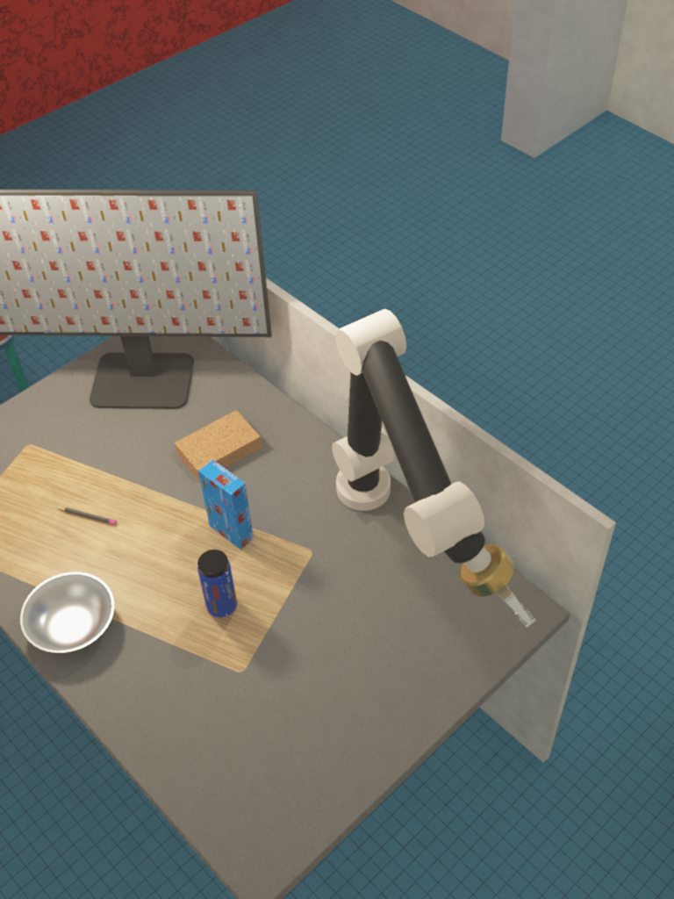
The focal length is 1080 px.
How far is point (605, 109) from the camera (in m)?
4.345
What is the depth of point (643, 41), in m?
4.053
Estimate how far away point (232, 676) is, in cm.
196.2
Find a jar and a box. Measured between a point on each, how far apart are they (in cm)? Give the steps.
Jar: pixel (217, 583), depth ≈ 194.7 cm
Box: pixel (218, 443), depth ≈ 227.3 cm
Offset across the image ≈ 25.7 cm
Depth offset = 227.3 − 194.7 = 32.6 cm
Distance = √(offset across the image² + depth offset²) = √(25.7² + 32.6²) = 41.5 cm
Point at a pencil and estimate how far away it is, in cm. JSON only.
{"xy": [89, 515], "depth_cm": 219.6}
